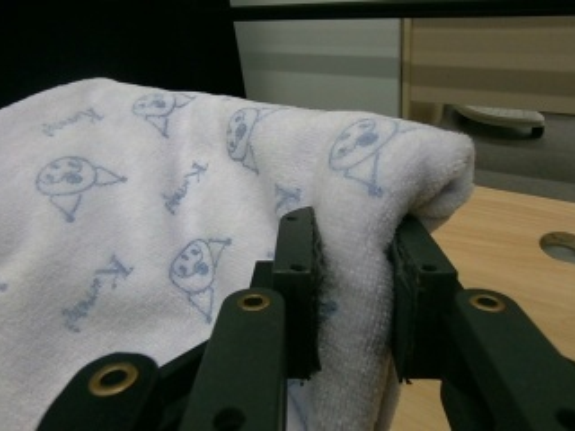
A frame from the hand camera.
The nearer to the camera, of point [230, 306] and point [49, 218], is point [230, 306].
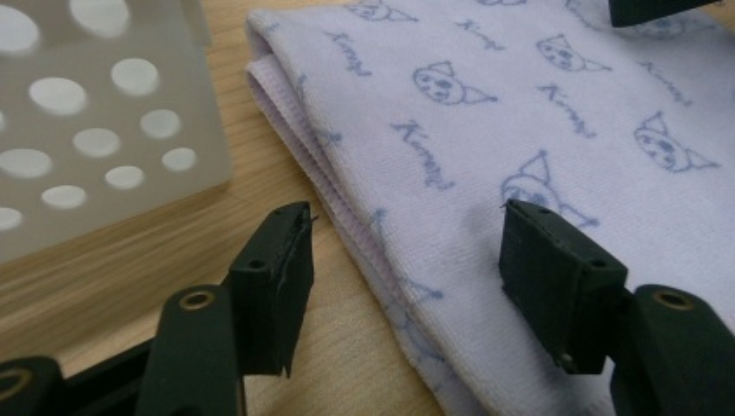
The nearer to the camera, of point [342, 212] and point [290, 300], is point [290, 300].
